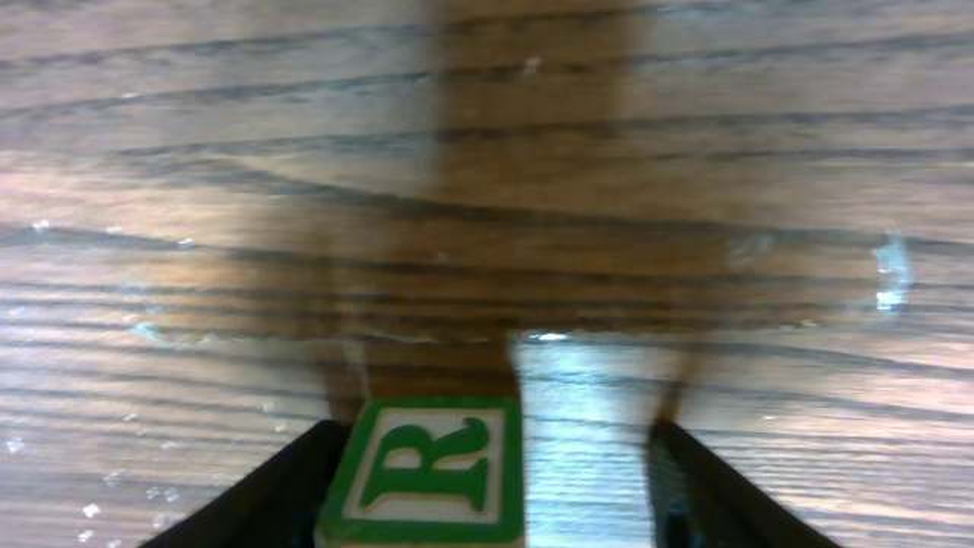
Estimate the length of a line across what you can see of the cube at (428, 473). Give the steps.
Real size ~ 2.9 cm
Edges: (338, 473), (522, 473)
Apparent size = 522 - 338 = 184 px
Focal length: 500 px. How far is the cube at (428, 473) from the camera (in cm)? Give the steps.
Distance from the camera = focal length * real size / apparent size = 500 * 2.9 / 184 = 7.9 cm
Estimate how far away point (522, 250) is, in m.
0.079
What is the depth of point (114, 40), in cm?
6.8
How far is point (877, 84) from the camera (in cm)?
6.5
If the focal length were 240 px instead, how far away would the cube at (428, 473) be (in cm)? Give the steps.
Distance from the camera = focal length * real size / apparent size = 240 * 2.9 / 184 = 3.8 cm
